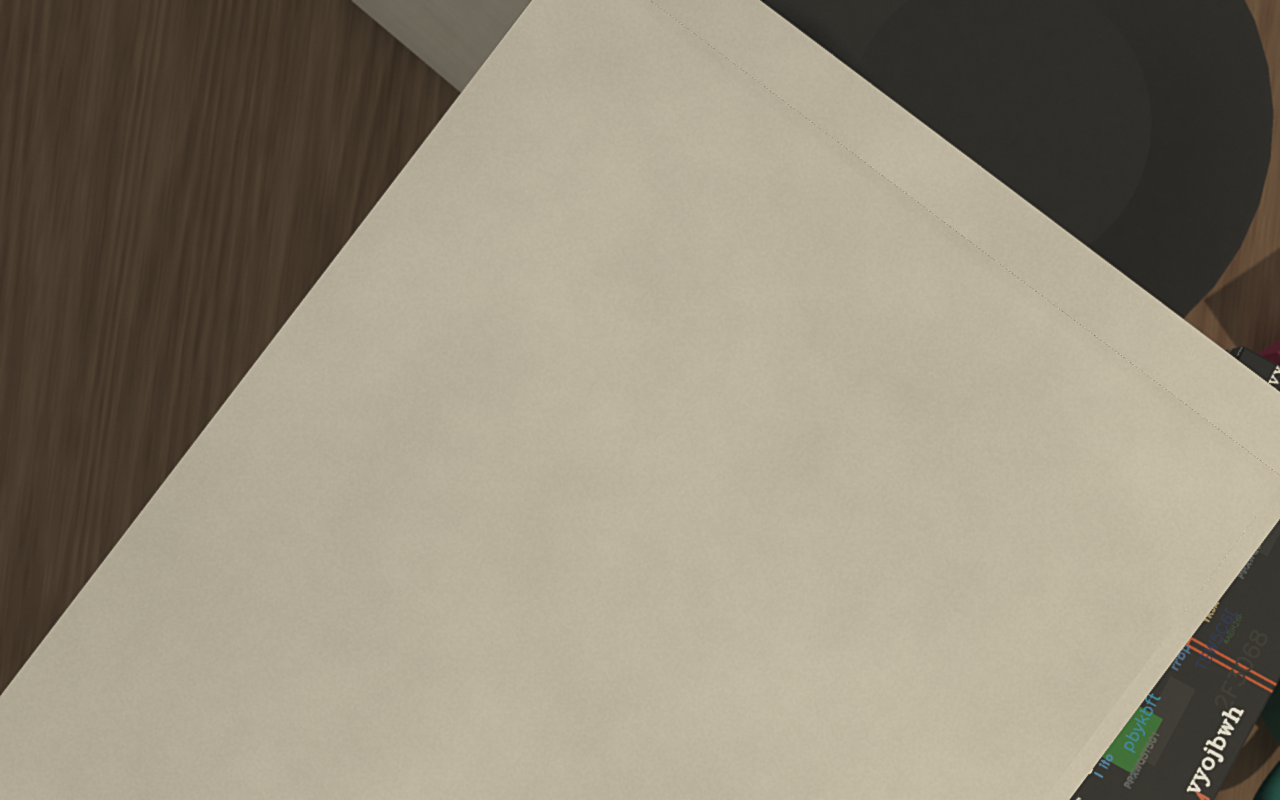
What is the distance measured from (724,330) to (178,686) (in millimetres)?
129

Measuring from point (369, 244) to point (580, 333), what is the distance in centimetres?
4.5

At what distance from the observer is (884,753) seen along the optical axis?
1.790 feet

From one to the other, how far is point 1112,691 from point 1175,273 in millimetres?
637

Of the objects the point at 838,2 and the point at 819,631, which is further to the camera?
the point at 838,2

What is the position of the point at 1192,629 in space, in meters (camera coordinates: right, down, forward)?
(0.109, 0.045, 0.547)

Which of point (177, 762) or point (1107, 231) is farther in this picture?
point (1107, 231)

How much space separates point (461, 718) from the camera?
54.6 centimetres

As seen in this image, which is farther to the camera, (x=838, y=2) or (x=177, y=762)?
(x=838, y=2)

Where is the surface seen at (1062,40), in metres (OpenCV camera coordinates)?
(0.179, -0.153, 1.175)

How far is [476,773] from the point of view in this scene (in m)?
0.545

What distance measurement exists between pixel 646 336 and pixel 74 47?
689mm

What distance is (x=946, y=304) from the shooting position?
1.800 feet

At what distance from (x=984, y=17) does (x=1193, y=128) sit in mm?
100

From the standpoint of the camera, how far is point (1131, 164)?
46.20 inches

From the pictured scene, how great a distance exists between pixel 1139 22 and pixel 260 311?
0.392m

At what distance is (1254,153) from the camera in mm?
1159

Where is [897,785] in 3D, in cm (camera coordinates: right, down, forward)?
(5.1, 7.6, 54.5)

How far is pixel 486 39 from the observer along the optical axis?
90.9cm

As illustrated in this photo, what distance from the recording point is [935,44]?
3.855ft

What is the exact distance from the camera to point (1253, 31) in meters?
1.159
